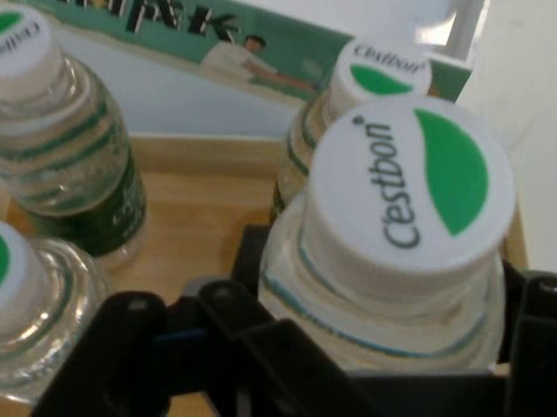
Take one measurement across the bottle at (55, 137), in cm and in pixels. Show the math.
Real size ≈ 5.7 cm
Edges: (0, 179), (110, 97)
Size in the image = √((110 − 0)² + (179 − 97)²) = 137 px
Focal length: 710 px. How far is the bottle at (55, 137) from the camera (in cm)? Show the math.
Distance = focal length × real size / size in the image = 710 × 5.7 / 137 = 29.5 cm
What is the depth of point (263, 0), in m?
0.49
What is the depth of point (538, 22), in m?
0.48
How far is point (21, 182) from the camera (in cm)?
29.6
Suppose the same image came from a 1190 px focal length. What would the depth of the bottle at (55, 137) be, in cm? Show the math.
Distance = focal length × real size / size in the image = 1190 × 5.7 / 137 = 49.5 cm
